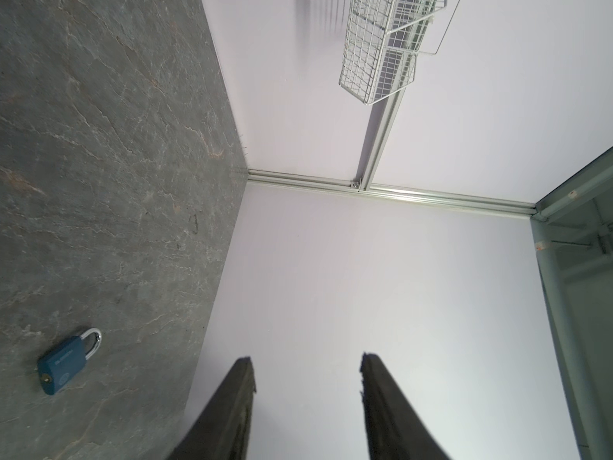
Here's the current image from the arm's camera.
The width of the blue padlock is 0.03 m.
